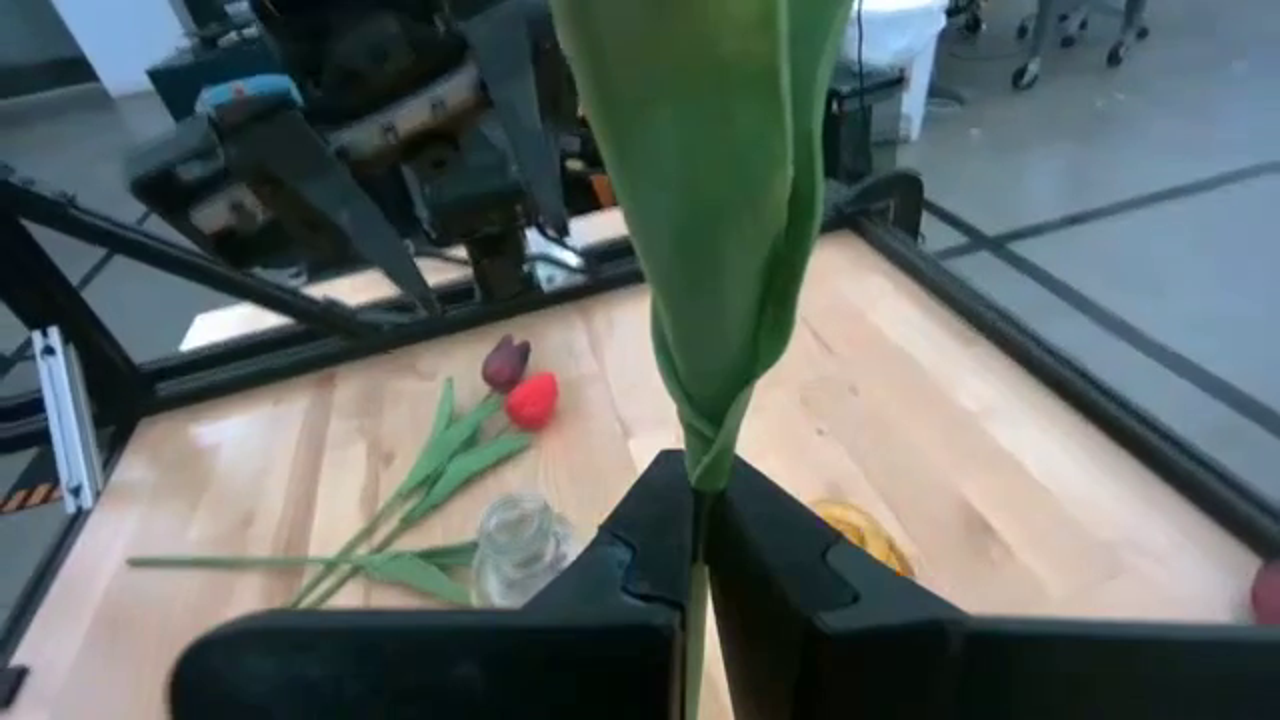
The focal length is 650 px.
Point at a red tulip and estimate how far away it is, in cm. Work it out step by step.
Pixel: (531, 401)
Edge pixels: (531, 377), (531, 429)
Apparent span = 429 - 377 = 52 px
Actual span ~ 4.0 cm
Depth = focal length * actual span / apparent span = 650 * 4.0 / 52 = 50.0 cm
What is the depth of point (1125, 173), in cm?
238.1
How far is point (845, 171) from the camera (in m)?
2.151
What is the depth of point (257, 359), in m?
0.610
